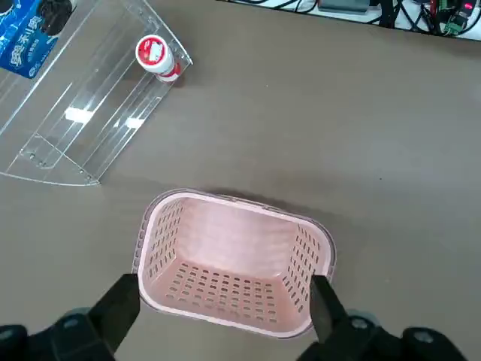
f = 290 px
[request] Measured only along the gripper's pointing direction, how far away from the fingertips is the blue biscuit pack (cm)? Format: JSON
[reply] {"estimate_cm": 20.8}
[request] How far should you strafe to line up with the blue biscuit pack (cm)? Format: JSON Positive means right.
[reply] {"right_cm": -24.0}
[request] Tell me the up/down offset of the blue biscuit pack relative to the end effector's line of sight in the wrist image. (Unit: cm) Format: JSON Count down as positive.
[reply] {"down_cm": -21.3}
